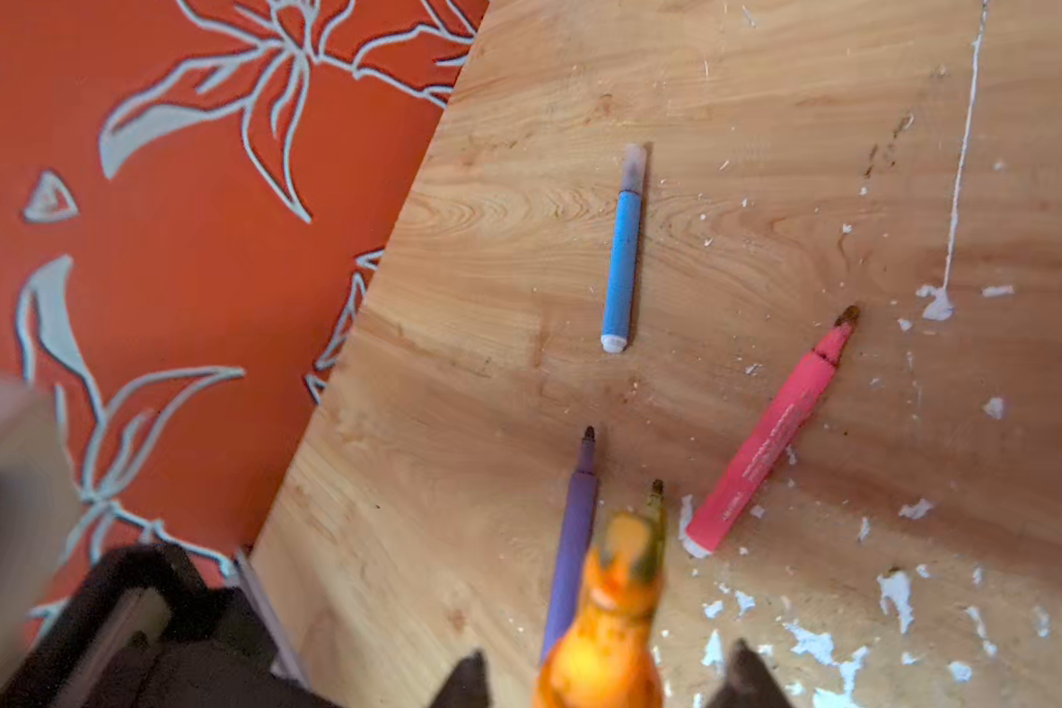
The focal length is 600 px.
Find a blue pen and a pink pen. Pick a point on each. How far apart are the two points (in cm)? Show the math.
Blue pen: pixel (624, 257), depth ≈ 36.6 cm
Pink pen: pixel (792, 407), depth ≈ 25.8 cm
Offset across the image ≈ 10.1 cm
Depth offset = 36.6 - 25.8 = 10.8 cm
Distance = √(offset across the image² + depth offset²) = √(10.1² + 10.8²) = 14.8 cm
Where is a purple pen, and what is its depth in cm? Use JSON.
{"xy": [583, 485], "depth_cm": 32.5}
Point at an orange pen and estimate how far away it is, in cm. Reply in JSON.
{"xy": [601, 684], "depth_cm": 6.3}
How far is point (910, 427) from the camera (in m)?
0.234
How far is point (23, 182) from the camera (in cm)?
49.6
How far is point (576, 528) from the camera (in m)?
0.318
